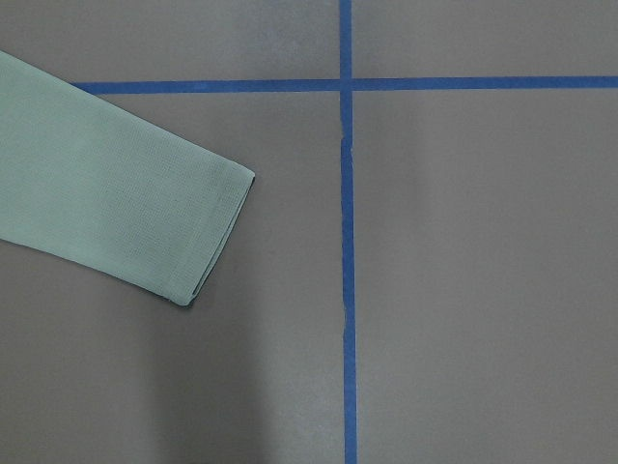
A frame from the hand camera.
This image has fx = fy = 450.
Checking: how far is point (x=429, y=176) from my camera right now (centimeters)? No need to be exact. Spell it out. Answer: thirty-seven centimetres
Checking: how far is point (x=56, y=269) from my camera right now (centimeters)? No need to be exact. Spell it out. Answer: thirty-seven centimetres
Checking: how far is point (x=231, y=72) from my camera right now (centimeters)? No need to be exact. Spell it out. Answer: thirty-seven centimetres
